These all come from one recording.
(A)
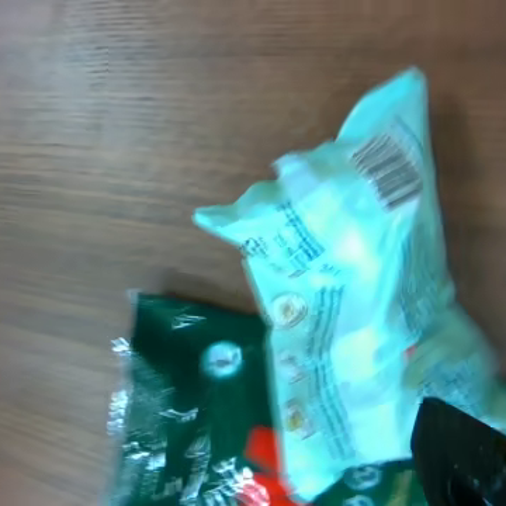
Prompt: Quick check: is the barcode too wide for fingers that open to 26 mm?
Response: no

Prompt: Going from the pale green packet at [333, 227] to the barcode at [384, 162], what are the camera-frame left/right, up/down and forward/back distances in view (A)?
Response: right by 14 mm, up by 19 mm, back by 3 mm

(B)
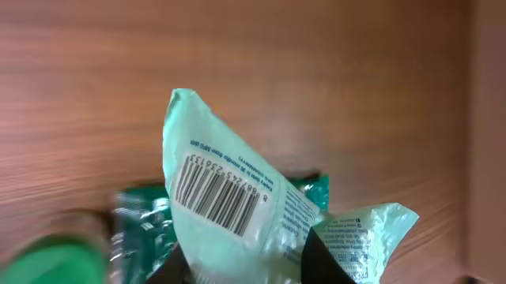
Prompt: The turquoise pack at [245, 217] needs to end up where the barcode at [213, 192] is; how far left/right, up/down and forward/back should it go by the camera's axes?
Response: left by 9 mm, up by 7 mm, back by 1 mm

